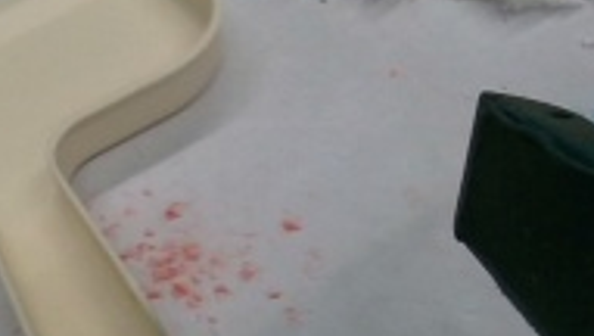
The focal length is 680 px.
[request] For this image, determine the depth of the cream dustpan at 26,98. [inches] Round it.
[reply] 8
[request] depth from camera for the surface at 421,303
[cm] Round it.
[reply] 17
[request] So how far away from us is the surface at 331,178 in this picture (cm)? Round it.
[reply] 19
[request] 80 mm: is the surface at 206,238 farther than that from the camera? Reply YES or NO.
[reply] YES
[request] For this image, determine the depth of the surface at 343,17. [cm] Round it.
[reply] 24
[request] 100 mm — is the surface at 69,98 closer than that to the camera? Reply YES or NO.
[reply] NO
